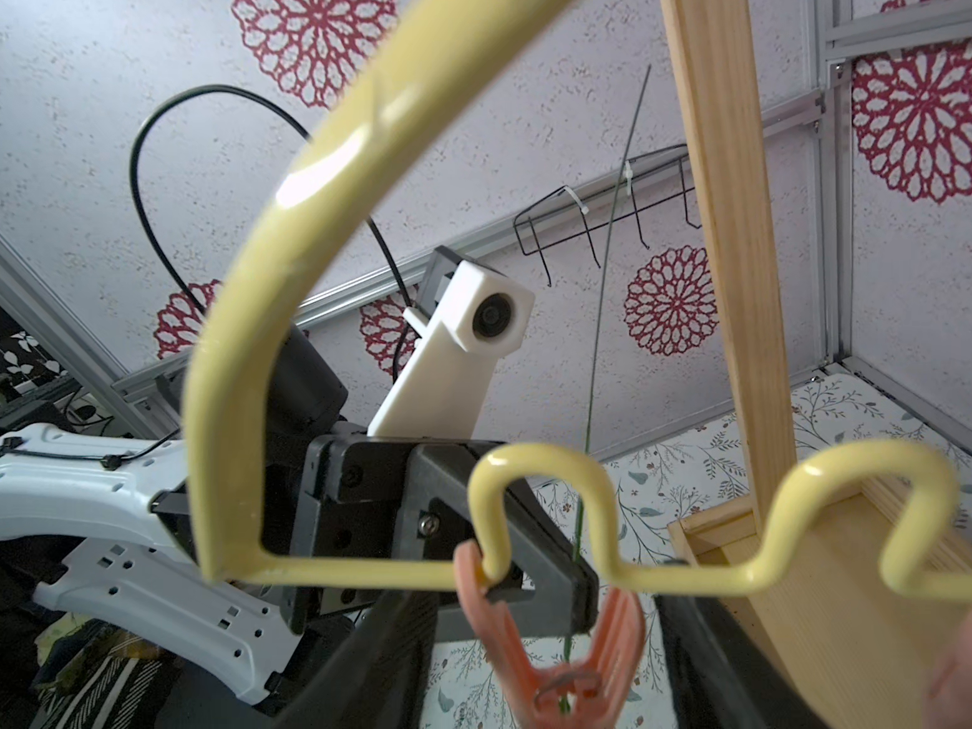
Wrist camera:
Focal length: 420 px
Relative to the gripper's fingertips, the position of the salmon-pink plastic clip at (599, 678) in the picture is lower.
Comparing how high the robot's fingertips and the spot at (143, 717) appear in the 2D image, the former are higher.
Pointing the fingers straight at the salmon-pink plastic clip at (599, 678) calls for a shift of 1.2 cm to the right and 2.2 cm down.
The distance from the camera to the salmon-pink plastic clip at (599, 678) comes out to 9.9 cm.
